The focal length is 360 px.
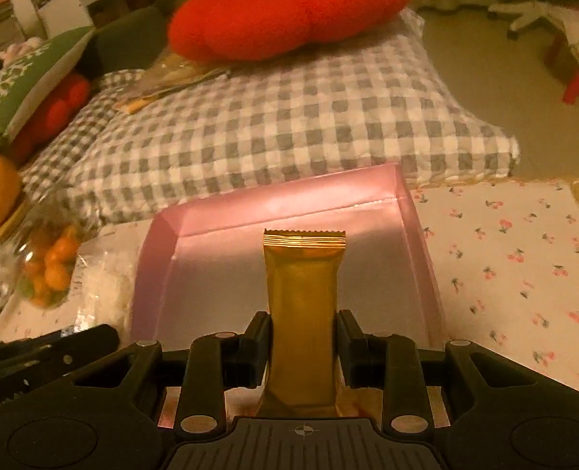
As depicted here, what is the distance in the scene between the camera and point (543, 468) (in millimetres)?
36

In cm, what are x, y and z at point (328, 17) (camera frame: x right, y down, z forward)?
(4.6, -26.8, 38.2)

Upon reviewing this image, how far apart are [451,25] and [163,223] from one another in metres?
1.718

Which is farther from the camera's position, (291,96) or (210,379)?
(291,96)

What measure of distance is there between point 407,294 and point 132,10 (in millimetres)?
2004

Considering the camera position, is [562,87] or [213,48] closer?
[213,48]

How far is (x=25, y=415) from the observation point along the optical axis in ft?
0.160

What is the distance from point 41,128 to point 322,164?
640 millimetres

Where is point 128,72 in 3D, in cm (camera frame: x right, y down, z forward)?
(-39.1, -38.9, 74.1)

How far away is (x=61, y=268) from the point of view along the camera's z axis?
0.392m

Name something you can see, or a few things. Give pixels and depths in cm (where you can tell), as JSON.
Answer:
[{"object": "clear bag", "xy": [107, 281]}, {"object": "pink tray", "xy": [189, 238], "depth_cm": 39.5}, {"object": "jar", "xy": [40, 262], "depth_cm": 38.0}, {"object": "gold snack packet", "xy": [303, 281], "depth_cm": 14.8}, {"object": "gold wrapper", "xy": [304, 326], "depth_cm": 13.8}]

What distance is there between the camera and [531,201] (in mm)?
300

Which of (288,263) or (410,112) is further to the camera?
(410,112)

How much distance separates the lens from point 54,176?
0.544m

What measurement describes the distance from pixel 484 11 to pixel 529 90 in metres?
0.935

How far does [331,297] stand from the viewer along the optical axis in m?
0.144

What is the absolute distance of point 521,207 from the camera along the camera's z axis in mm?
299

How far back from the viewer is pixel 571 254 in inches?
9.82
